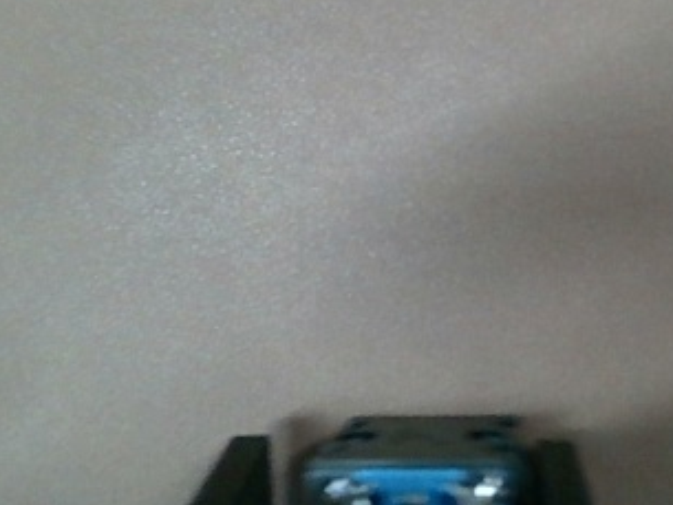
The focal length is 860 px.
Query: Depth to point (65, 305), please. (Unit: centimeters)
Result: 18.6 centimeters
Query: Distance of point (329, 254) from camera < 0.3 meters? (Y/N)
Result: Y
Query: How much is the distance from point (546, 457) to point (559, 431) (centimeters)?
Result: 1.6 centimeters
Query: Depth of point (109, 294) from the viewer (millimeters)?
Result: 183 millimeters
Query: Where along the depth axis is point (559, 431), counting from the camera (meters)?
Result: 0.161 meters
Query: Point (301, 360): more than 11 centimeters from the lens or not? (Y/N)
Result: Y
